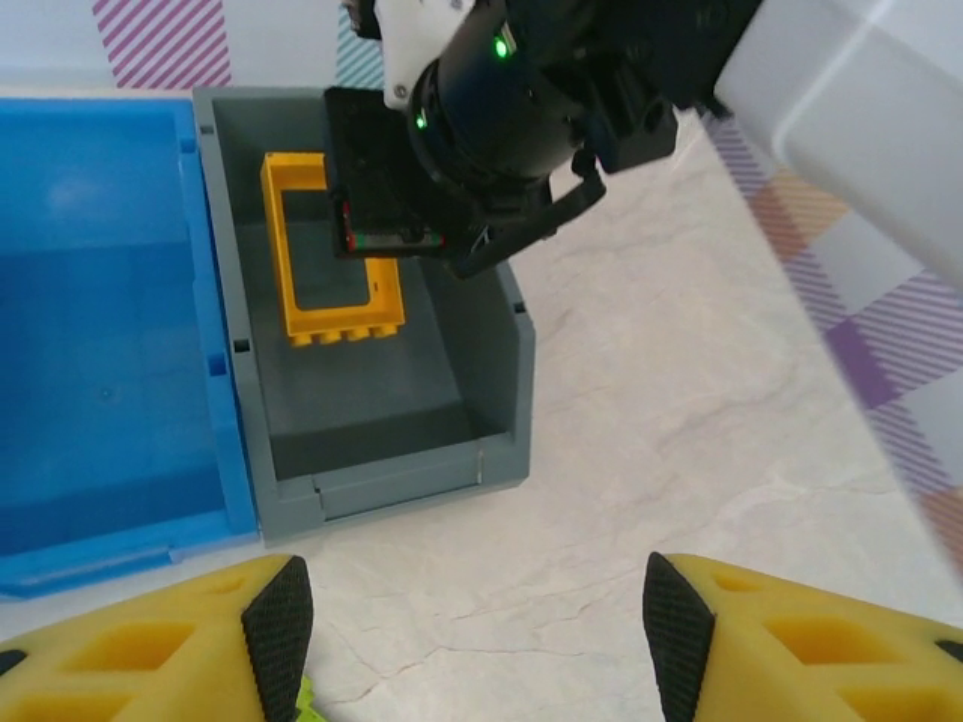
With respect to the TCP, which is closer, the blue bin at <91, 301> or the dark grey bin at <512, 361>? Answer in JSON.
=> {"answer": "dark grey bin"}
